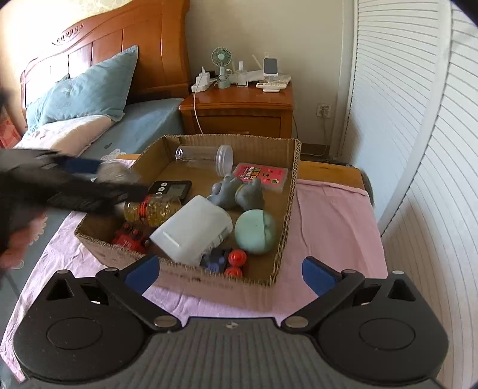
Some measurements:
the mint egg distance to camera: 251 millimeters
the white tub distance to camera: 243 millimeters
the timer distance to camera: 351 millimeters
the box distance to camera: 194 millimeters
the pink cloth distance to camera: 303 millimeters
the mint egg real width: 48 millimeters
